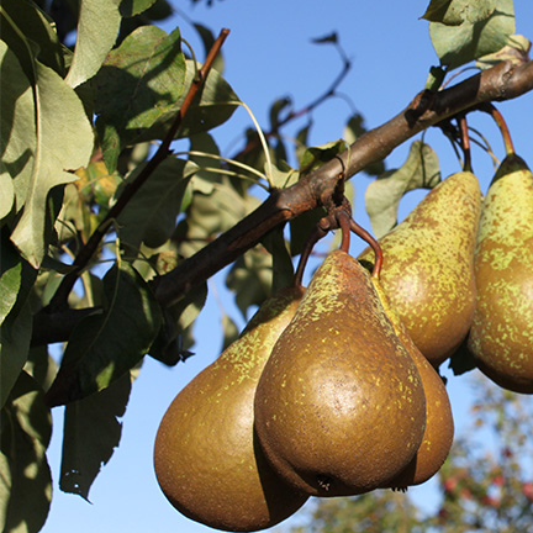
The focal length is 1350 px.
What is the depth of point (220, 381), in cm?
56.0
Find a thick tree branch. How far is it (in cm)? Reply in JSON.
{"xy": [405, 130], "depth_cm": 61.7}
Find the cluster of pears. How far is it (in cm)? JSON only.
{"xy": [380, 355], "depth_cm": 51.3}
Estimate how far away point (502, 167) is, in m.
0.70
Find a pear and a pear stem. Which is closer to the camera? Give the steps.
Pear: at (341, 390), depth ≈ 49.7 cm
Pear stem: at (307, 253), depth ≈ 59.8 cm
Comparison: 49.7 < 59.8
Answer: pear
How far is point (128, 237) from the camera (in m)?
0.72
